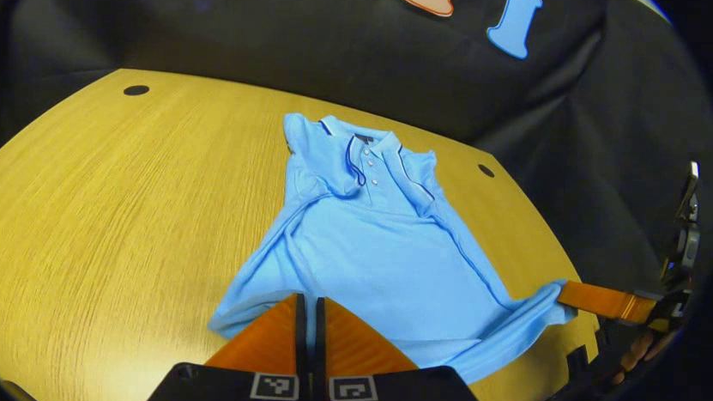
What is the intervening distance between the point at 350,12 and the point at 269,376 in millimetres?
600

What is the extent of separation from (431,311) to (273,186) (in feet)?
0.804

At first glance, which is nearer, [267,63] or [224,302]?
[224,302]

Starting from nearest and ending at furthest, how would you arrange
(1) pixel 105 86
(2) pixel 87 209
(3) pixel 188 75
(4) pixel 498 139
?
(2) pixel 87 209 < (1) pixel 105 86 < (3) pixel 188 75 < (4) pixel 498 139

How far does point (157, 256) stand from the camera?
0.193 m

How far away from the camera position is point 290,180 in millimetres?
327

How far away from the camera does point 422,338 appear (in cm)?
23.5

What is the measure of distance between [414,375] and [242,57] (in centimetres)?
61.0

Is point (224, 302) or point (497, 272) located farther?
point (497, 272)

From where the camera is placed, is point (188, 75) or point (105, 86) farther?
point (188, 75)

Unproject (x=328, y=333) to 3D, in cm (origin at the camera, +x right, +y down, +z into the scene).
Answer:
(-1.0, 6.5, 10.5)

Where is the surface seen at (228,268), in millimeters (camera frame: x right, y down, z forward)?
(-112, 71, 220)

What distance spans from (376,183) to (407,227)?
0.090 metres

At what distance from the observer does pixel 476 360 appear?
20.3 cm

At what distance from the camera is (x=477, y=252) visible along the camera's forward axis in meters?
0.359

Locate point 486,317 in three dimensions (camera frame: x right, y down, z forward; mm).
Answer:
(164, 161, 282)

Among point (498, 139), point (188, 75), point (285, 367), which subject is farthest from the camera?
point (498, 139)

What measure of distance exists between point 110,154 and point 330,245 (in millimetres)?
310

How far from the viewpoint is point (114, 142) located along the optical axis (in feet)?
0.839

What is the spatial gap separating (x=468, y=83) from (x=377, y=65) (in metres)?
0.248

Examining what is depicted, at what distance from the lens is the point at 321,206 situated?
320 mm

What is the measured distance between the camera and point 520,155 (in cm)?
84.8

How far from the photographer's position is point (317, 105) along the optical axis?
558mm
